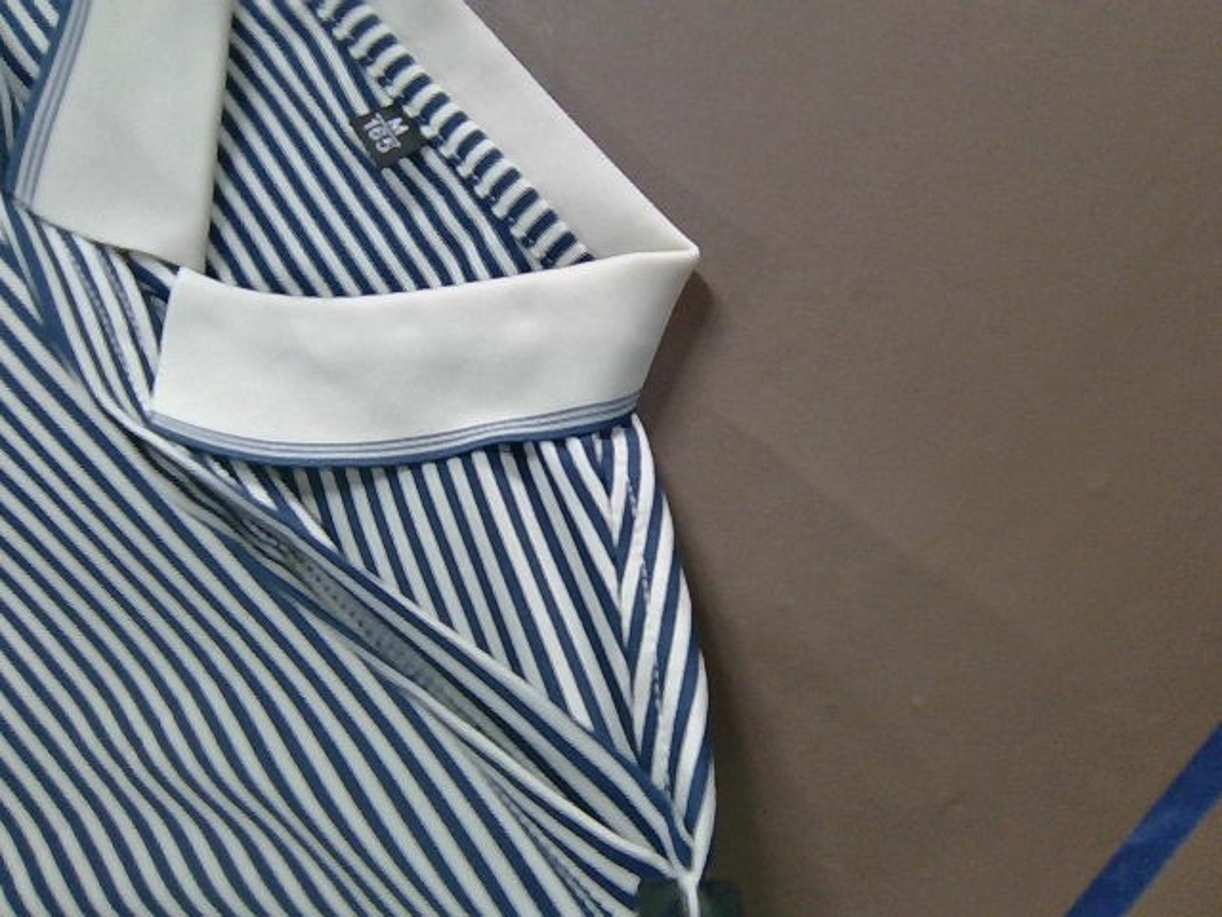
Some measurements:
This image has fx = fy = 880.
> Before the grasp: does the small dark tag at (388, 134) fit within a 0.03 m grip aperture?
Yes
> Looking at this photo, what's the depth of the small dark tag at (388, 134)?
Roughly 0.225 m.
